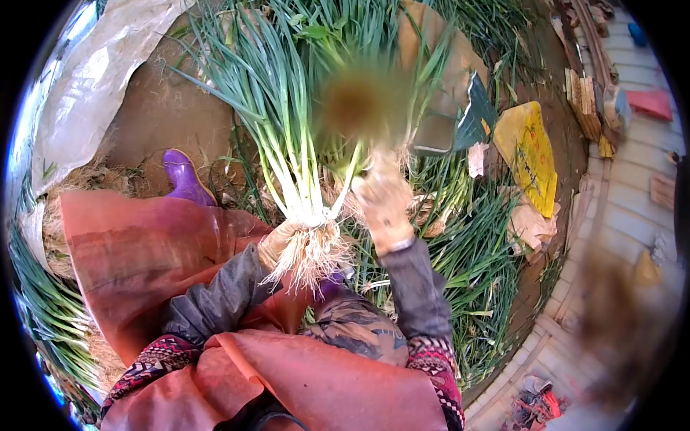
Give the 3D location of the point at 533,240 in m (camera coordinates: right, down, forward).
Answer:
(0.890, 0.124, 0.783)

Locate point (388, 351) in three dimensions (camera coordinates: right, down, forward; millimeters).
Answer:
(54, 171, 242)

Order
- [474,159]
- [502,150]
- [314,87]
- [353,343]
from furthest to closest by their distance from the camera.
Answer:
1. [502,150]
2. [474,159]
3. [314,87]
4. [353,343]

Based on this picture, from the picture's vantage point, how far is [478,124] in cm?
49.5

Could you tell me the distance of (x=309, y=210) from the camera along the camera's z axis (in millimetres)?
361

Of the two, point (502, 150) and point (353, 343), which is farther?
point (502, 150)

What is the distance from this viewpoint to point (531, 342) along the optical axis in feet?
4.60

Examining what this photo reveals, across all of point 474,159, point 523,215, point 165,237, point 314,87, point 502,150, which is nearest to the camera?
point 165,237

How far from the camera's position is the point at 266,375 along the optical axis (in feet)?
0.63

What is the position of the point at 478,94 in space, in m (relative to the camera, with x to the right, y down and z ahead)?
(0.398, -0.359, 0.513)

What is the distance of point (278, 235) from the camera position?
0.35m

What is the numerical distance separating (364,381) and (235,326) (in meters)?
0.24

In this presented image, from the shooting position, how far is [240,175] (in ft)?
1.91

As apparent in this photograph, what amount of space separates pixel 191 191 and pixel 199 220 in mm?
88

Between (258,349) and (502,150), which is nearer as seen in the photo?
(258,349)

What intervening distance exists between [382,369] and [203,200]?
1.801 ft

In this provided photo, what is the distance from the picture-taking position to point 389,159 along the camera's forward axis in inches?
14.08

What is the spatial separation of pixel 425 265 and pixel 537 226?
983mm

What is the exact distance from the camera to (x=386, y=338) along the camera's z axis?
253 mm

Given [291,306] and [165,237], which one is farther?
[291,306]

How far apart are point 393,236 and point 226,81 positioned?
586 millimetres

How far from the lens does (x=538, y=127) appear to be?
2.614 feet

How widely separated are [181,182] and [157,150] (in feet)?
0.71
